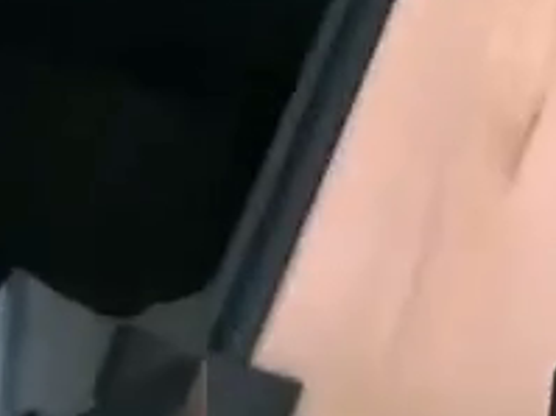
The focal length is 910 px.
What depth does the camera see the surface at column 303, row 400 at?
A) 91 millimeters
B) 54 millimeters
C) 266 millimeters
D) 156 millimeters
C
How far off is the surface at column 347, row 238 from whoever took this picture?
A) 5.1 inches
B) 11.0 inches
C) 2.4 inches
B
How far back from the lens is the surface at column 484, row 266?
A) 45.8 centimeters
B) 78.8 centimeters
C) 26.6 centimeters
C
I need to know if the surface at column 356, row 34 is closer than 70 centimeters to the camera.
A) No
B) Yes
B
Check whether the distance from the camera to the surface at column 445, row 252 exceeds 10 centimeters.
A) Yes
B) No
A
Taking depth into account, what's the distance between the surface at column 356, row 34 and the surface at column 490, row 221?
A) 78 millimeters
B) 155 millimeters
A
